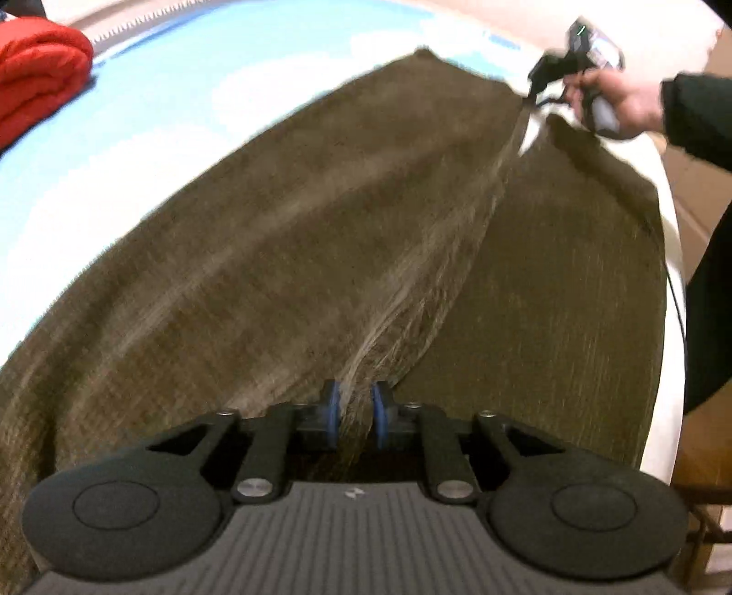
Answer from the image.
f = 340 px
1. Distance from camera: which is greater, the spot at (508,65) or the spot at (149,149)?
The spot at (508,65).
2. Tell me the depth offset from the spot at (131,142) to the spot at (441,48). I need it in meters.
Roughly 0.246m.
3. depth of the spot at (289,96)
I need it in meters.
Roughly 0.380m.
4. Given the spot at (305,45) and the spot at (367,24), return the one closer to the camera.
The spot at (305,45).
